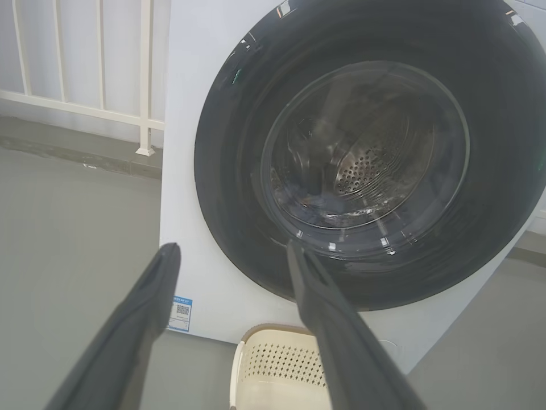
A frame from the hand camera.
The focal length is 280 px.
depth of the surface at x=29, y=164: 105 cm
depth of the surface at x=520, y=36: 32 cm
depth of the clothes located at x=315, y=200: 49 cm
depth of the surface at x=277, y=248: 48 cm
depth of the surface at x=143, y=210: 98 cm
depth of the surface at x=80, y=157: 115 cm
